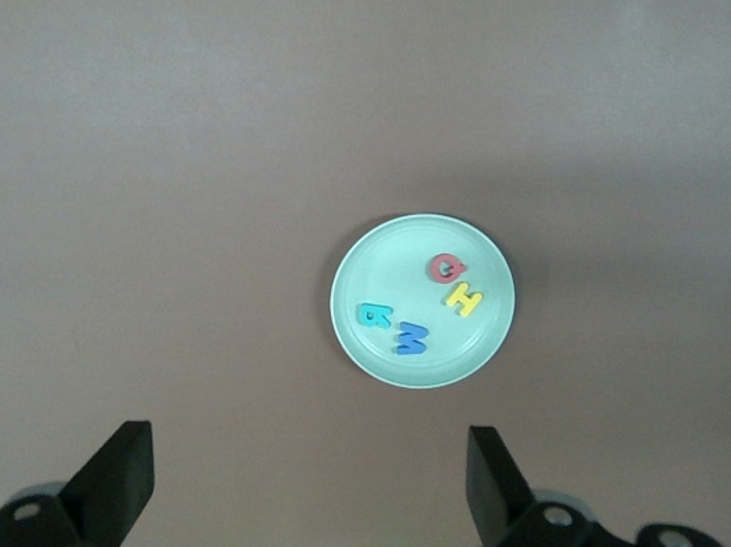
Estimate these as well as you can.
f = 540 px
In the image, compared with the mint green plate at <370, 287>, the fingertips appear lower.
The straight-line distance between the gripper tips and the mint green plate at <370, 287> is 0.438 meters.
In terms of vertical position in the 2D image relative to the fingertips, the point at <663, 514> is further down.
